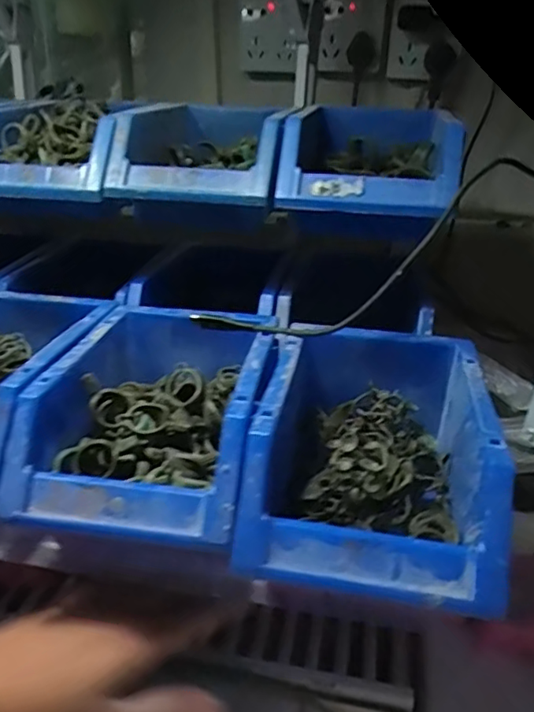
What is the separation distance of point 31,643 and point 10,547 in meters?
0.05

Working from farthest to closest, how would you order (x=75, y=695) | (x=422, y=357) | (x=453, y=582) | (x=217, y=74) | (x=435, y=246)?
1. (x=217, y=74)
2. (x=435, y=246)
3. (x=422, y=357)
4. (x=75, y=695)
5. (x=453, y=582)

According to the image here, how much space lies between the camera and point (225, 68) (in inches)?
29.57

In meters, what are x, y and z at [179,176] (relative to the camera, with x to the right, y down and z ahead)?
(-0.062, -0.126, 0.403)

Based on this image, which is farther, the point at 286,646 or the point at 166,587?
the point at 286,646

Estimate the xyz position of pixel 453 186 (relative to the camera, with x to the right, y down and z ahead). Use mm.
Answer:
(123, -112, 376)

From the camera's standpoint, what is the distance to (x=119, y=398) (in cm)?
35.3

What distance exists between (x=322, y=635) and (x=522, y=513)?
23.1 centimetres

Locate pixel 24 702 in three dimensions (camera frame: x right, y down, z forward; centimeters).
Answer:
(-11.7, 16.7, 27.5)

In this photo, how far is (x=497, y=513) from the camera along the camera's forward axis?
254 mm

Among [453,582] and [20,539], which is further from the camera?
[20,539]

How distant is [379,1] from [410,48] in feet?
0.21

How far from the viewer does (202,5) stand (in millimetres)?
727

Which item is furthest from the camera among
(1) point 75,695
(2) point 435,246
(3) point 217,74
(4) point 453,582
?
(3) point 217,74

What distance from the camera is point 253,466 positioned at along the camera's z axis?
26.9cm

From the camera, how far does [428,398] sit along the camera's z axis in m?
0.39

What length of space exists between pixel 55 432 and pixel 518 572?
32.6 cm

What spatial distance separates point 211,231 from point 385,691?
1.320 ft

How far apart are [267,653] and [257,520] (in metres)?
0.16

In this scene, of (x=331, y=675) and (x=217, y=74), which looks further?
(x=217, y=74)

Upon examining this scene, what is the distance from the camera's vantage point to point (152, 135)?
0.46m

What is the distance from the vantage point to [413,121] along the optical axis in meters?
0.53

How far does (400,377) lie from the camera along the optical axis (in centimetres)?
38.9
